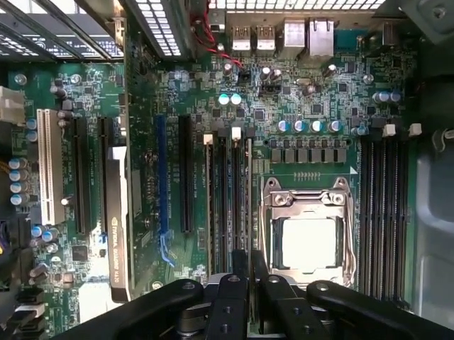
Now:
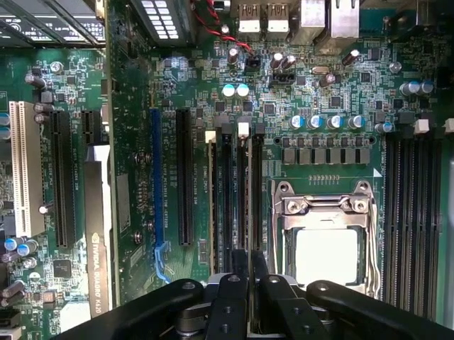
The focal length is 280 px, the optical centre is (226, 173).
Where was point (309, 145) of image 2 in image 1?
[294, 146]
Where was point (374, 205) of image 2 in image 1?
[350, 198]
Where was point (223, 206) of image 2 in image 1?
[219, 199]
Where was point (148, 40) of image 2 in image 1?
[155, 57]
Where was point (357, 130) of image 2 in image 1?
[336, 133]
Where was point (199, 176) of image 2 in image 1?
[198, 173]
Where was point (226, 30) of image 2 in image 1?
[221, 47]
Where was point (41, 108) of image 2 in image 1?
[63, 114]
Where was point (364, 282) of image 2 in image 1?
[341, 266]
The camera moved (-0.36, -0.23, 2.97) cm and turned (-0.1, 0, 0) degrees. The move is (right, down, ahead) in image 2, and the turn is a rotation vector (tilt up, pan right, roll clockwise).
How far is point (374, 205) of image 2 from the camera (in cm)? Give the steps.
Match in image 1: (350, 198)
Lens distortion: small
Without the rotation = (350, 198) rotated by (0.1, 0, 0) degrees = (350, 198)
Shift in x = 350 - 374 = -24 px
Pixels from centre = 350 - 226 = 124 px
Depth = (focal length · move right - pixels from centre · move ahead) / shift = (280 · (-0.36) - 124 · 2.97) / (-24) = (-100.8 - 368.28) / (-24) = -469.08 / (-24) = 19.5 cm
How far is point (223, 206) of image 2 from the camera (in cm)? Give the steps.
Match in image 1: (219, 199)
Lens distortion: small
Without the rotation = (219, 199) rotated by (0.1, 0, 0) degrees = (219, 199)
Shift in y = 199 - 206 = -7 px, too small to triangulate
Depth by eye ≈ 18.9 cm
